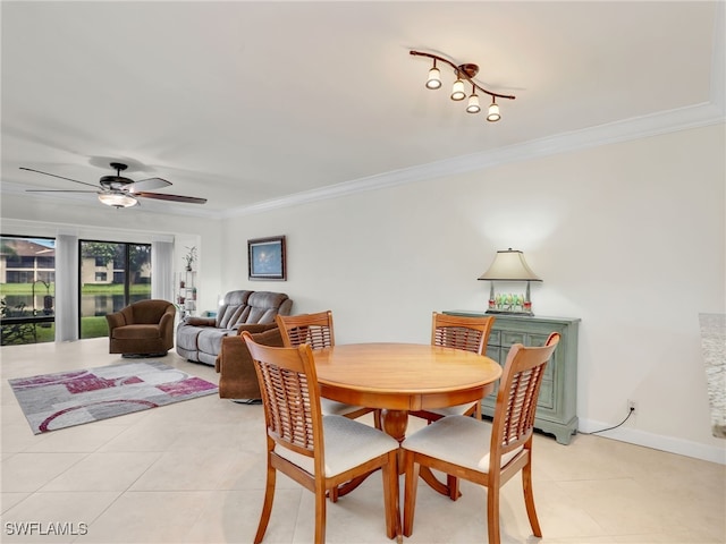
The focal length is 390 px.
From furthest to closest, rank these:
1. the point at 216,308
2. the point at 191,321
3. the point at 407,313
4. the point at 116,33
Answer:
the point at 216,308
the point at 191,321
the point at 407,313
the point at 116,33

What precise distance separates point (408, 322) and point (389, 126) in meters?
2.10

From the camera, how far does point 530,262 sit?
344 cm

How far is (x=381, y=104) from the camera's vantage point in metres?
2.71

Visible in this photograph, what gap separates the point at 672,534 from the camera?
187 centimetres

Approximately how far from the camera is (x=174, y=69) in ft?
7.36

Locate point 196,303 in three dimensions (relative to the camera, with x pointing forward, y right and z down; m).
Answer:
(6.99, -2.97, 0.56)

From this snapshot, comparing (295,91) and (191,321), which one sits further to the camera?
(191,321)

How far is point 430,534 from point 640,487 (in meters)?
1.37

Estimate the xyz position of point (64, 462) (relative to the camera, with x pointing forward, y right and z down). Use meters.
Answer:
(2.53, -1.93, 1.24)

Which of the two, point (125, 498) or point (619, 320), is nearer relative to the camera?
point (125, 498)

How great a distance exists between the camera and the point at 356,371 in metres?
1.90

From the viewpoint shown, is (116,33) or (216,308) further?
(216,308)

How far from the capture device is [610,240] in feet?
9.96

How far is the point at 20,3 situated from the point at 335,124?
1.85 meters

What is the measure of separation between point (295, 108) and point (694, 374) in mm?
3351

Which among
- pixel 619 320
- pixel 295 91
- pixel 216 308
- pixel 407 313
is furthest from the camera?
pixel 216 308

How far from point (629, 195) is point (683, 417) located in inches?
64.3

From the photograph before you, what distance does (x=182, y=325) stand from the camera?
580cm

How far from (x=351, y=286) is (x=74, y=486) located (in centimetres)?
324

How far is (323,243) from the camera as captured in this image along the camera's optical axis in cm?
525

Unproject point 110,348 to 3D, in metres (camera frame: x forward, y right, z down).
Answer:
(5.66, -3.66, 1.11)

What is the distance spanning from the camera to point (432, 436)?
6.01 ft
